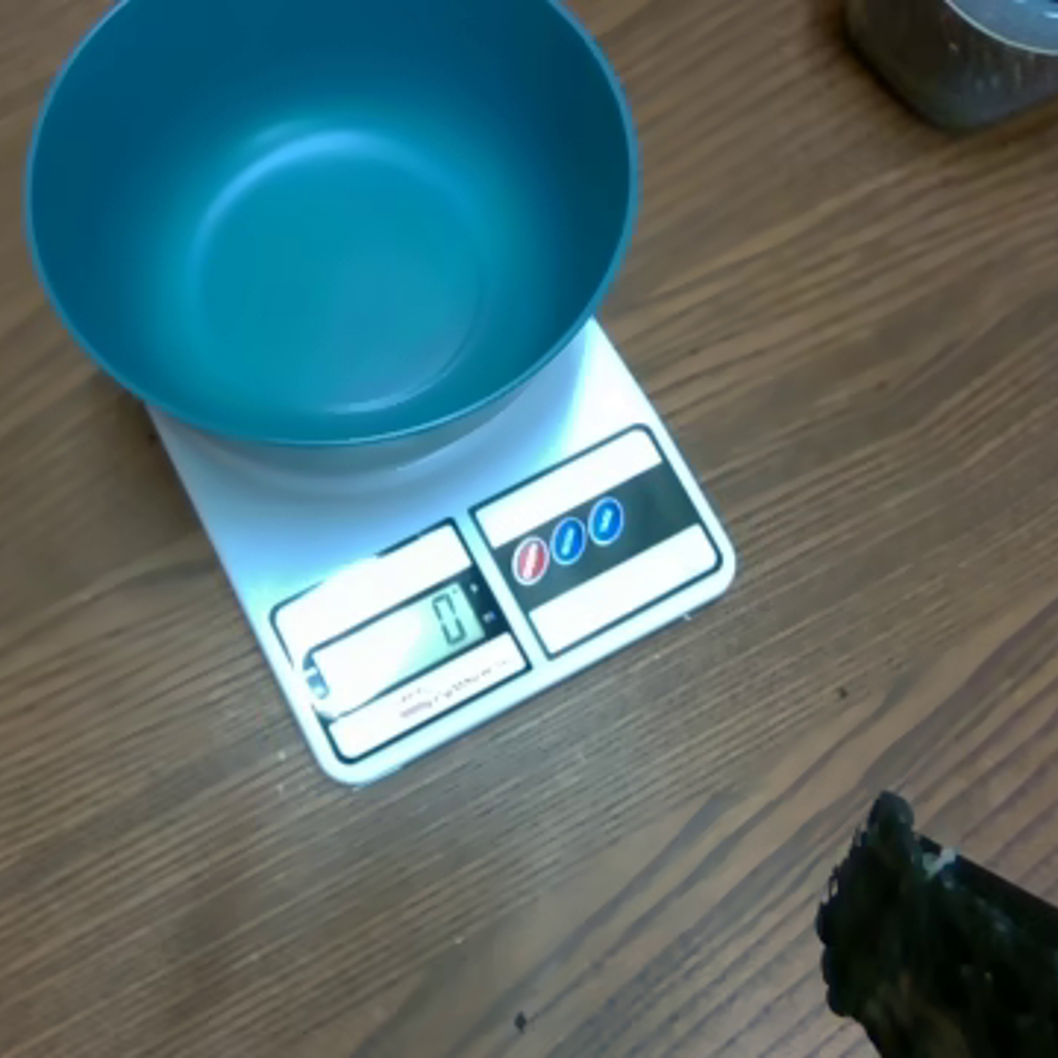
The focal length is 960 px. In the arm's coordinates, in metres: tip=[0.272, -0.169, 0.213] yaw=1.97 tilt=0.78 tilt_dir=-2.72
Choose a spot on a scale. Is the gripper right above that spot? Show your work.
Scale: pixel (612, 536)
Where the gripper would land: (406, 854)
Error right in the image ≈ 0.067 m
Error up in the image ≈ 0.101 m
Image right, in the arm's axes = (cos(yaw), sin(yaw)) = (cos(1.97), sin(1.97)) = (-0.389, 0.921)
Image up, in the arm's axes = (-sin(yaw), cos(yaw)) = (-0.921, -0.389)
Move = error right × image right + error up × image up = 0.067 × (-0.389, 0.921) + 0.101 × (-0.921, -0.389) = (-0.119, 0.022) m
Target = tip + move = (0.272, -0.169) + (-0.119, 0.022) = (0.153, -0.147) m
Distance to move = √((-0.119)² + 0.022²) = 0.121 m
Lined up (within 0.02 m)? 0.121 ≥ 0.02, so no
